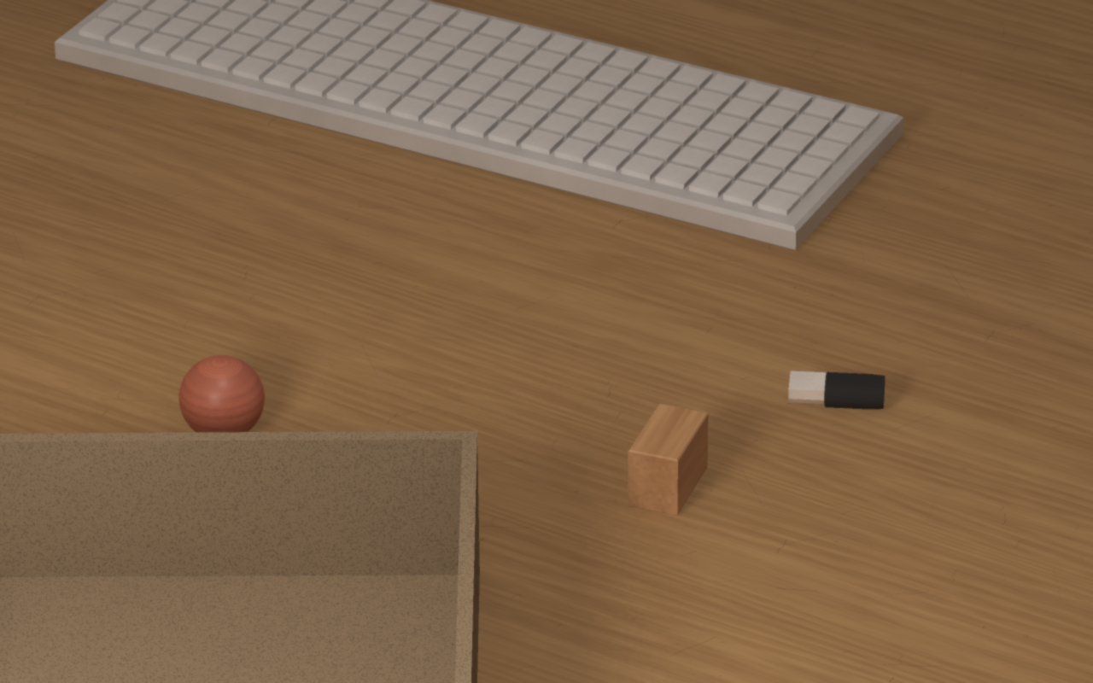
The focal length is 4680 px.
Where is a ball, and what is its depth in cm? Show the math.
Pixel: (221, 395)
Endpoints: (178, 394), (264, 392)
Span in the image = sqrt((264 - 178)^2 + (394 - 392)^2) = 86 px
Physical span ≈ 3.9 cm
Depth = focal length * physical span / span in the image = 4680 * 3.9 / 86 = 212.2 cm
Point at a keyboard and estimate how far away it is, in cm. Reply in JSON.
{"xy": [509, 102], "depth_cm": 241.1}
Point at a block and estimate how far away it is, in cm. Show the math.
Pixel: (668, 459)
Endpoints: (657, 511), (678, 407)
Span in the image = sqrt((678 - 657)^2 + (511 - 407)^2) = 106 px
Physical span ≈ 5.1 cm
Depth = focal length * physical span / span in the image = 4680 * 5.1 / 106 = 225.2 cm
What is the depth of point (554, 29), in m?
2.514
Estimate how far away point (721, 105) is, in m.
2.408
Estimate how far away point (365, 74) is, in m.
2.438
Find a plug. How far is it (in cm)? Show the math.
Pixel: (838, 389)
Endpoints: (789, 387), (884, 392)
Span in the image = sqrt((884 - 789)^2 + (392 - 387)^2) = 95 px
Physical span ≈ 4.4 cm
Depth = focal length * physical span / span in the image = 4680 * 4.4 / 95 = 216.8 cm
